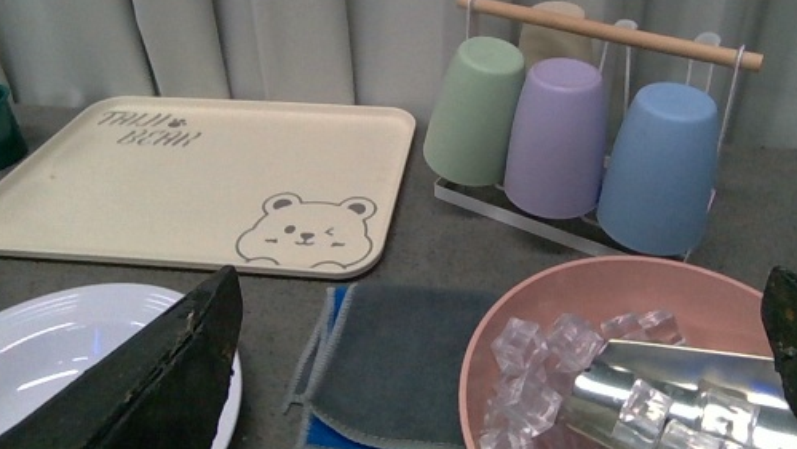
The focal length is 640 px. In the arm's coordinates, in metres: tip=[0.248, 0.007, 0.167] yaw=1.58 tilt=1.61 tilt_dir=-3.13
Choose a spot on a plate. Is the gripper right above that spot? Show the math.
Plate: at (5, 365)
Spot straight below the gripper: below the picture
Gap right in the picture ~ -0.296 m
Gap up in the picture ~ 0.214 m
Picture right, in the arm's axes = (cos(yaw), sin(yaw)) = (cos(1.58), sin(1.58)) = (-0.009, 1.000)
Picture up, in the arm's axes = (-sin(yaw), cos(yaw)) = (-1.000, -0.009)
Move = gap right * picture right + gap up * picture up = -0.296 * (-0.009, 1.000) + 0.214 * (-1.000, -0.009) = (-0.211, -0.298) m
Target = tip + move = (0.248, 0.007) + (-0.211, -0.298) = (0.037, -0.291) m
Distance to move = sqrt((-0.211)**2 + (-0.298)**2) = 0.365 m
Lined up (within 0.02 m)? 0.365 >= 0.02, so no
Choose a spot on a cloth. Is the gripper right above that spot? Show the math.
Cloth: at (374, 384)
Spot straight below the gripper: below the picture
Gap right in the picture ~ -0.056 m
Gap up in the picture ~ 0.209 m
Picture right, in the arm's axes = (cos(yaw), sin(yaw)) = (cos(1.58), sin(1.58)) = (-0.009, 1.000)
Picture up, in the arm's axes = (-sin(yaw), cos(yaw)) = (-1.000, -0.009)
Move = gap right * picture right + gap up * picture up = -0.056 * (-0.009, 1.000) + 0.209 * (-1.000, -0.009) = (-0.208, -0.058) m
Target = tip + move = (0.248, 0.007) + (-0.208, -0.058) = (0.040, -0.051) m
Distance to move = sqrt((-0.208)**2 + (-0.058)**2) = 0.216 m
Lined up (within 0.02 m)? 0.216 >= 0.02, so no
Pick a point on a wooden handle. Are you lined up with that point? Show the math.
Wooden handle: at (725, 56)
Spot straight below the gripper: below the picture
Gap right in the picture ~ 0.195 m
Gap up in the picture ~ 0.354 m
Picture right, in the arm's axes = (cos(yaw), sin(yaw)) = (cos(1.58), sin(1.58)) = (-0.009, 1.000)
Picture up, in the arm's axes = (-sin(yaw), cos(yaw)) = (-1.000, -0.009)
Move = gap right * picture right + gap up * picture up = 0.195 * (-0.009, 1.000) + 0.354 * (-1.000, -0.009) = (-0.356, 0.192) m
Target = tip + move = (0.248, 0.007) + (-0.356, 0.192) = (-0.108, 0.199) m
Distance to move = sqrt((-0.356)**2 + 0.192**2) = 0.404 m
Lined up (within 0.02 m)? 0.404 >= 0.02, so no
